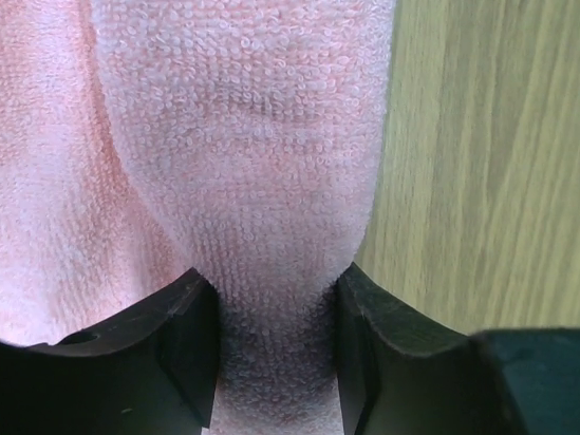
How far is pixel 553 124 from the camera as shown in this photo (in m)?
0.170

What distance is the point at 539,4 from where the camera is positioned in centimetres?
15.0

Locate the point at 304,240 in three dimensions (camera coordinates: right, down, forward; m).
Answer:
(0.004, 0.006, 0.114)

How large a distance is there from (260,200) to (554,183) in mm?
144

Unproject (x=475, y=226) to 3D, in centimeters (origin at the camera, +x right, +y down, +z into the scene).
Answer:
(8.2, 0.4, 18.2)

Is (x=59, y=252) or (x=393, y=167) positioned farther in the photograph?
(x=393, y=167)

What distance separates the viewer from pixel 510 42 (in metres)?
0.153

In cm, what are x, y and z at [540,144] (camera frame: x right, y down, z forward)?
(10.6, -3.1, 17.2)

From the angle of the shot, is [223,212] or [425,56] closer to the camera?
[223,212]

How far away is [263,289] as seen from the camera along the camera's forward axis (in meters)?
0.117

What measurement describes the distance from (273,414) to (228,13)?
114 millimetres

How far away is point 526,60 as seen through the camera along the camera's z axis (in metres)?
0.157

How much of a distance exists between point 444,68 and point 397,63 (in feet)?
0.062

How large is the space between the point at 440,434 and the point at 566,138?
0.577ft

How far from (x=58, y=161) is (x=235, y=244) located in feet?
0.221

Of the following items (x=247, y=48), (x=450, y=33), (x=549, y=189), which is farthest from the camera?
(x=549, y=189)

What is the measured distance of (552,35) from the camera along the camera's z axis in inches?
6.10

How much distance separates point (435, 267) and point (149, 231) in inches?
4.86

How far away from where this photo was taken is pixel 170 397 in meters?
0.076

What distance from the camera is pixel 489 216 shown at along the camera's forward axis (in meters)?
0.181

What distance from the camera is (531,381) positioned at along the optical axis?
31 millimetres

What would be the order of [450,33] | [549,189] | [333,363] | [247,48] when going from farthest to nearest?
[549,189] > [450,33] > [333,363] > [247,48]

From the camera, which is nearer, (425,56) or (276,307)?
(276,307)
